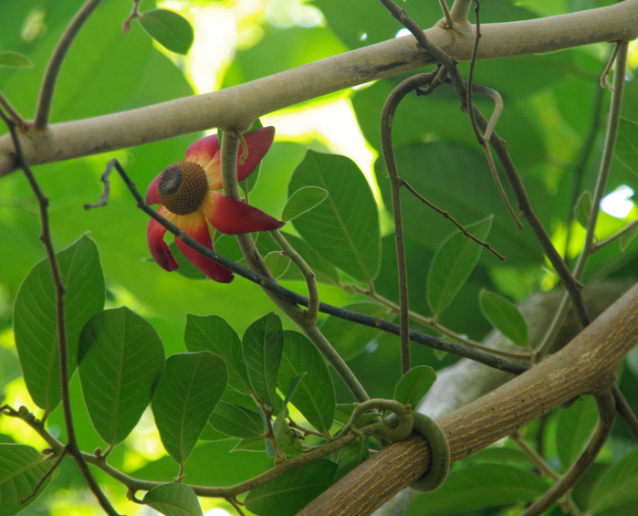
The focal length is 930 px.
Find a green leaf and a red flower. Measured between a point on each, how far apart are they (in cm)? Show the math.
Green leaf: at (45, 317), depth: about 29.2 cm
Red flower: at (204, 202), depth: about 28.4 cm
Gap in the image plane: about 6.2 cm
Depth gap = 29.2 - 28.4 = 0.8 cm
Straight-line distance = sqrt(gap in the image plane^2 + depth gap^2) = sqrt(6.2^2 + 0.8^2) = 6.3 cm
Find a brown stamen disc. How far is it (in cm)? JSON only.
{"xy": [183, 187], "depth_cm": 28.2}
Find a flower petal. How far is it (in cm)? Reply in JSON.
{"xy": [236, 215], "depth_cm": 27.6}
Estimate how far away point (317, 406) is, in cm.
31.9
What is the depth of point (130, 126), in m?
0.236
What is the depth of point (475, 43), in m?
0.297
